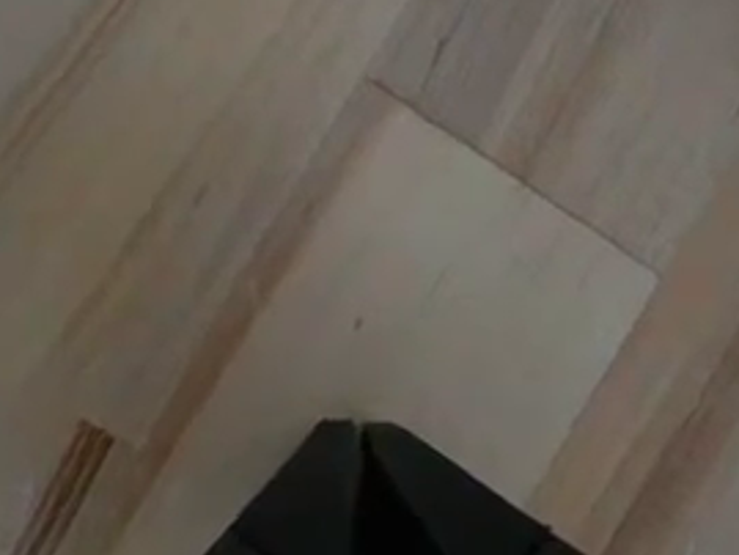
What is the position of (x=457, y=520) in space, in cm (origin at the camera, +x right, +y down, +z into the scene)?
(0.7, 2.1, 7.6)

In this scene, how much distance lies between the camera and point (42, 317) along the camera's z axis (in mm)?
96

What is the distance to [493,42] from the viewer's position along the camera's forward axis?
10.3cm

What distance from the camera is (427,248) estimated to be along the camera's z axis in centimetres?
10.3

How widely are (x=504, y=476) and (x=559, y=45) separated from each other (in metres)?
0.05

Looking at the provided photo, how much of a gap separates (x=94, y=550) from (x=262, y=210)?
4.4cm

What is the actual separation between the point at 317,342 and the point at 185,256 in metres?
0.02

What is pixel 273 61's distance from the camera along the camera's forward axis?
9.8 centimetres

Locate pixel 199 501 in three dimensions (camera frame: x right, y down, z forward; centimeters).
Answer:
(-2.0, 2.6, 10.2)

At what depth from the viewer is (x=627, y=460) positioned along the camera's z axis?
0.11 m

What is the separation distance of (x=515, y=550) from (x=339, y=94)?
0.05 metres

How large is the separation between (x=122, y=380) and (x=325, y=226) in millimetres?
29

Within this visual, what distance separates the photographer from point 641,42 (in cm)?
10.7

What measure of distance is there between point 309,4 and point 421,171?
0.02m

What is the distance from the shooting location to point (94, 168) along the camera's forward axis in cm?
9.5

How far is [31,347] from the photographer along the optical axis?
9.6cm

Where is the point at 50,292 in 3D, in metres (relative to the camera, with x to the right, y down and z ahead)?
(-0.036, 0.002, 0.096)

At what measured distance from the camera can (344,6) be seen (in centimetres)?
9.9
